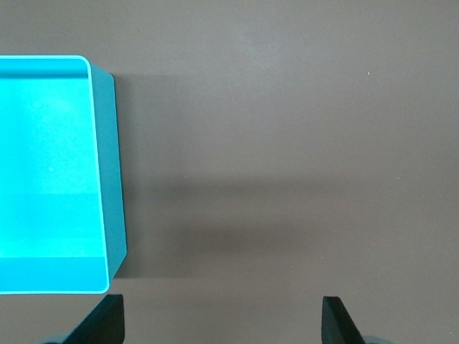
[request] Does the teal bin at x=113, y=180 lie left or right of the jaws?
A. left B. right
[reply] A
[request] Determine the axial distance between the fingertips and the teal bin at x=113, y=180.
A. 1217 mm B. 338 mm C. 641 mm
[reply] B
